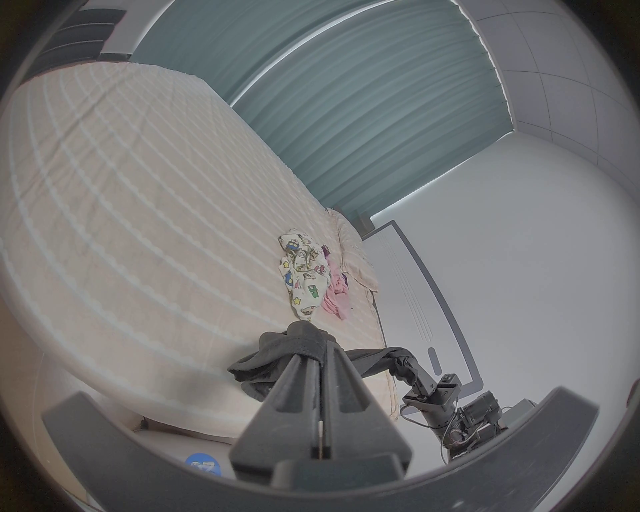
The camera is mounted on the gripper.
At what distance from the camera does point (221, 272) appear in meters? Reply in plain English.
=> The photo places point (221, 272) at a depth of 0.37 m.
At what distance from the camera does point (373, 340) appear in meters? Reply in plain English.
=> The photo places point (373, 340) at a depth of 0.91 m.
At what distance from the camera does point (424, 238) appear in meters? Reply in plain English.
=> The photo places point (424, 238) at a depth of 1.26 m.
